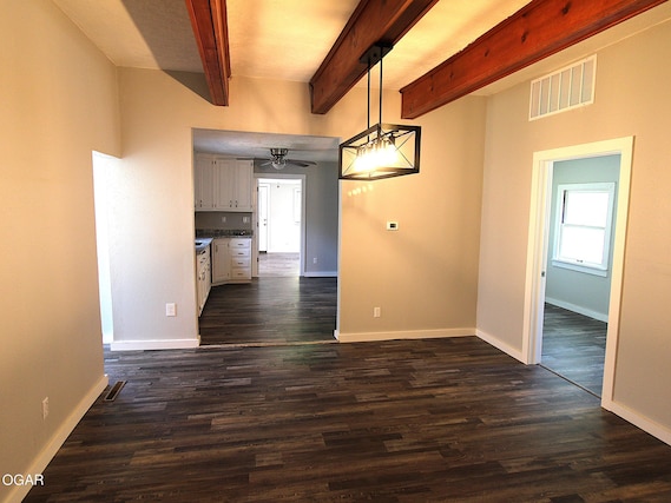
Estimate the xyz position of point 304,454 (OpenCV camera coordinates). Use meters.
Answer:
(-0.19, 1.26, 2.41)

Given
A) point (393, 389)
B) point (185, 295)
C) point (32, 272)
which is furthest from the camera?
point (185, 295)

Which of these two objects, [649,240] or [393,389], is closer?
[649,240]

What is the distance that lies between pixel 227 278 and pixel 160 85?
179 inches

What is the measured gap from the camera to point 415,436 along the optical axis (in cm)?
262

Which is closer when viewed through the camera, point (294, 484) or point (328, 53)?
point (294, 484)

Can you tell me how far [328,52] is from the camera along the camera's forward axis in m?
3.28

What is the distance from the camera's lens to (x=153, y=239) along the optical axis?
3.93m

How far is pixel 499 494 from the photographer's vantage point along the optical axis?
211 centimetres

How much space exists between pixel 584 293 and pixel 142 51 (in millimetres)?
6356

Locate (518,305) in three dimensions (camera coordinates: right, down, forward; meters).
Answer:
(1.88, 0.56, 4.03)

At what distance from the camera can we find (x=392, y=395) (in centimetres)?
319

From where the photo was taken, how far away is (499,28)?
2775 mm

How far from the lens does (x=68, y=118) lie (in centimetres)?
266

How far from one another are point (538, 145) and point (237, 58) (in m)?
2.89

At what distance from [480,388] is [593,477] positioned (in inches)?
44.6

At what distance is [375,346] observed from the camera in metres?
4.32

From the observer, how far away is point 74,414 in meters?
2.65

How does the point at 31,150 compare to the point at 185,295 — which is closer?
the point at 31,150

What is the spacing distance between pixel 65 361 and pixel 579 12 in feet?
12.3

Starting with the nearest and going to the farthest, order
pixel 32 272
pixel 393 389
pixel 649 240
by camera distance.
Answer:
pixel 32 272 < pixel 649 240 < pixel 393 389

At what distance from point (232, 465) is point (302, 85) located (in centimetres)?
356

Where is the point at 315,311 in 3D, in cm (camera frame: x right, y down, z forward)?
(-30, 88, 571)
